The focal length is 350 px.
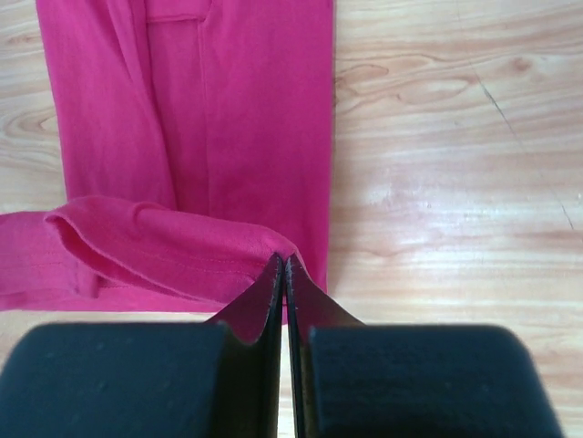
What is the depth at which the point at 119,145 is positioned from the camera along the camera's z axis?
278 mm

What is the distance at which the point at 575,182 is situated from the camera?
22.4cm

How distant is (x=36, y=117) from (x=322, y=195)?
0.833 ft

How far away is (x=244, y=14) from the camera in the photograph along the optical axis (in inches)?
9.30

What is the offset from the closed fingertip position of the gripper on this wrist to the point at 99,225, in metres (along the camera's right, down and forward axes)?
(-0.084, -0.017, 0.010)

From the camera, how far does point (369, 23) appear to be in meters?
0.23

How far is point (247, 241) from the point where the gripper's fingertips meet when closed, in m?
0.02

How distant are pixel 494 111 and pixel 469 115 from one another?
1.5 cm

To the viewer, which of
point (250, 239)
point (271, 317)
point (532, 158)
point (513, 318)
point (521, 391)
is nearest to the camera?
point (521, 391)

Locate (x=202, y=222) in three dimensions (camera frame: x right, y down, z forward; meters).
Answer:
(-0.038, 0.002, 0.159)

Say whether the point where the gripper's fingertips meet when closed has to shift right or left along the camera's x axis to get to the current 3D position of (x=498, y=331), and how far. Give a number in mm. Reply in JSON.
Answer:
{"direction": "right", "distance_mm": 22}

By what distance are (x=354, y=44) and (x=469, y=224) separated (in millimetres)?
146

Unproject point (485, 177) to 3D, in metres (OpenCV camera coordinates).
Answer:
(0.133, -0.027, 0.235)

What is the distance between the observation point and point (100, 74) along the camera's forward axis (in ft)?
0.88

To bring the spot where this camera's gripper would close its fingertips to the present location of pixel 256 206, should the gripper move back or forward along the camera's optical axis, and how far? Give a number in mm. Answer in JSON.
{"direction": "forward", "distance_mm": 117}

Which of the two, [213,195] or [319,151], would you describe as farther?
[213,195]

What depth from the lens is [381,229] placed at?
258 mm

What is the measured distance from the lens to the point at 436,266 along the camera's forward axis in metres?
0.26

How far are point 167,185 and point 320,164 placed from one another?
11.9 cm

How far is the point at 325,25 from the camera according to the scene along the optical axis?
23.1cm

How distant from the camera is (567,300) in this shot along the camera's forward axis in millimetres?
241

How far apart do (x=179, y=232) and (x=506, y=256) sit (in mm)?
219

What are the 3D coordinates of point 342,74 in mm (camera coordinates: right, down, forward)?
(37, -97, 240)

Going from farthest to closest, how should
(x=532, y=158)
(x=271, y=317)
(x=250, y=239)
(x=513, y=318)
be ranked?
(x=513, y=318)
(x=532, y=158)
(x=250, y=239)
(x=271, y=317)

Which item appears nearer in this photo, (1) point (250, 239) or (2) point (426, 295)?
(1) point (250, 239)

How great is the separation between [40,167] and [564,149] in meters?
0.41

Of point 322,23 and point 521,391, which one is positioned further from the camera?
point 322,23
